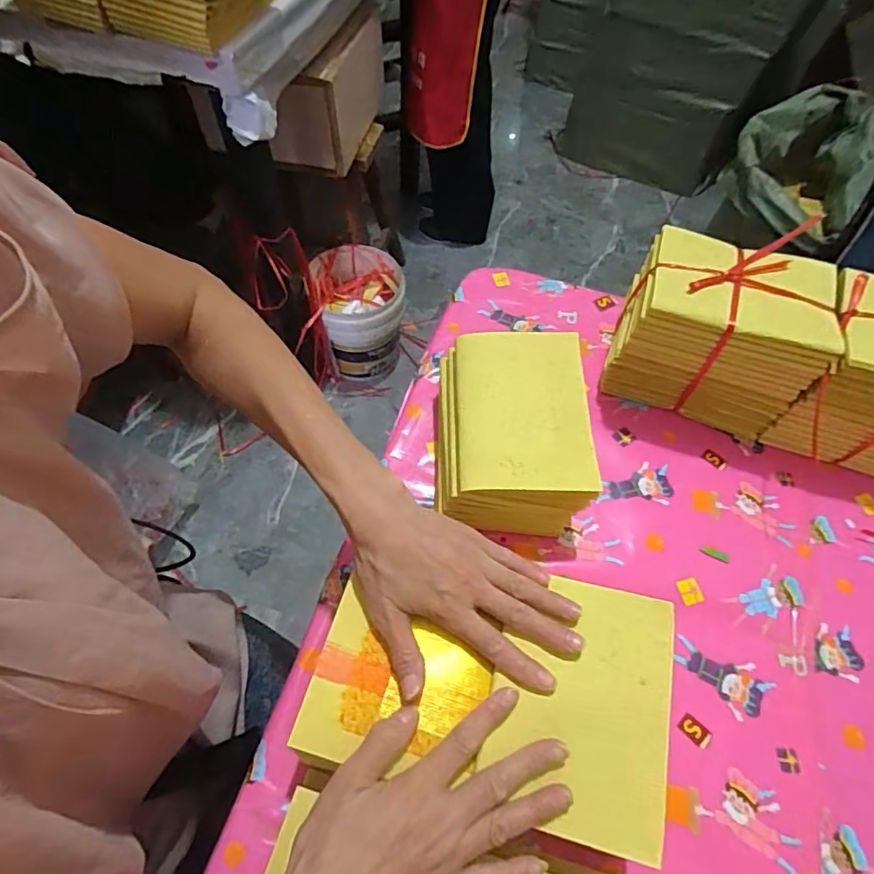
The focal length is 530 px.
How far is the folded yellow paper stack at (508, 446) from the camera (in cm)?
48.3
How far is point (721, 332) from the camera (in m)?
0.464
